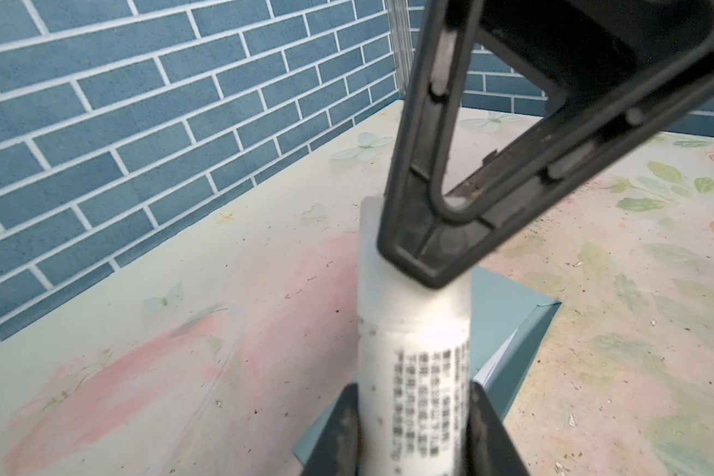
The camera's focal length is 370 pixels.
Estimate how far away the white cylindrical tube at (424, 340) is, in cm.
8.1
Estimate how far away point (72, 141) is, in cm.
43.3
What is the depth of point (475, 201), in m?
0.07
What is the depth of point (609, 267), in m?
0.36
